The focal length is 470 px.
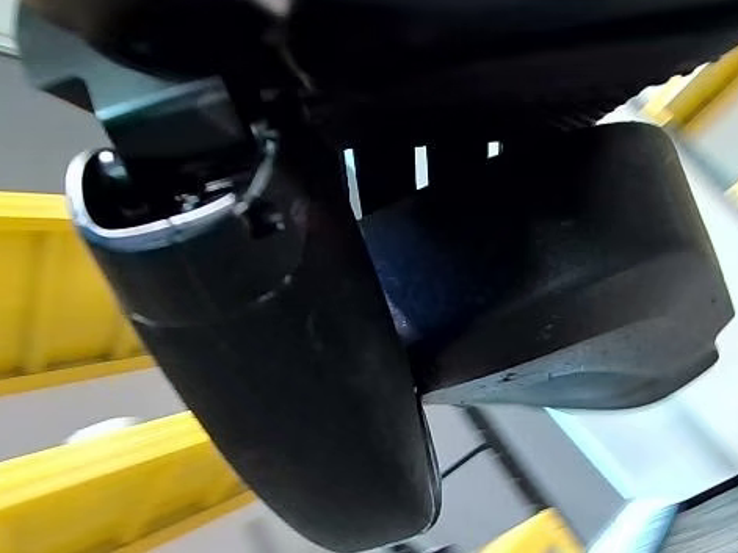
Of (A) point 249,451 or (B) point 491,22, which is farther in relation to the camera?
(A) point 249,451

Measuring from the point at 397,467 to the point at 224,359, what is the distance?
35 mm

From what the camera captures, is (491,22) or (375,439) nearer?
(491,22)

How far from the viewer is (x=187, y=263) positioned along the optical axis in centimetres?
5.6

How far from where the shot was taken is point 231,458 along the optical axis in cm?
7.6

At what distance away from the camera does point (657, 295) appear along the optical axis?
0.094 m

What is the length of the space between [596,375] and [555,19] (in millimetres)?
79

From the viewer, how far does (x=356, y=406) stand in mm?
70

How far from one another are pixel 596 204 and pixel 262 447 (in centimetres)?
7.8

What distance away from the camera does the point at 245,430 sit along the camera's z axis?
0.071 meters

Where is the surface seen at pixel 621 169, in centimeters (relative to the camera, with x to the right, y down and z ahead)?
(5.0, -2.1, 9.2)

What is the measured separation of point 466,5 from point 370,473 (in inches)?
2.61

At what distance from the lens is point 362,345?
0.223 feet

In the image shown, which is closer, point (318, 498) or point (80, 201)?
point (80, 201)

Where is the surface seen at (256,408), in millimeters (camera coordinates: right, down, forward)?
(-16, 19, 68)

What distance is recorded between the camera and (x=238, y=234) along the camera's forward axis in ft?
0.181

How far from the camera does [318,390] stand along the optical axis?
6.7cm

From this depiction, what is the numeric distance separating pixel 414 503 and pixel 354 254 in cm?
4.9

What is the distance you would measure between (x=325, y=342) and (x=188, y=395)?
22mm

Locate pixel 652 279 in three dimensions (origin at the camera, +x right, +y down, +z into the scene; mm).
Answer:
(58, 1, 93)

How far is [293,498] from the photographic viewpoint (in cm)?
7.9
